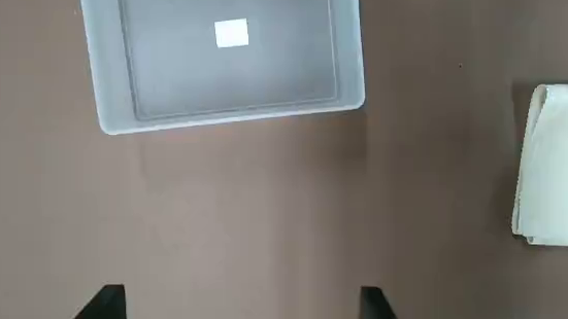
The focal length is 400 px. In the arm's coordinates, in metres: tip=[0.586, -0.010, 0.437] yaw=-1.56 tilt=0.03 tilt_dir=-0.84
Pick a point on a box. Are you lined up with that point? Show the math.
Box: pixel (89, 34)
Going straight down, the gripper lands at: (260, 164)
Gap right in the image ≈ -0.200 m
Gap up in the image ≈ 0.169 m
Image right, in the arm's axes = (cos(yaw), sin(yaw)) = (cos(-1.56), sin(-1.56)) = (0.011, -1.000)
Image up, in the arm's axes = (-sin(yaw), cos(yaw)) = (1.000, 0.011)
Move = gap right * image right + gap up * image up = -0.200 * (0.011, -1.000) + 0.169 * (1.000, 0.011) = (0.167, 0.202) m
Goal = tip + move = (0.586, -0.010) + (0.167, 0.202) = (0.753, 0.192) m
Distance to move = sqrt(0.167^2 + 0.202^2) = 0.262 m
Lined up (within 0.02 m)? 0.262 >= 0.02, so no
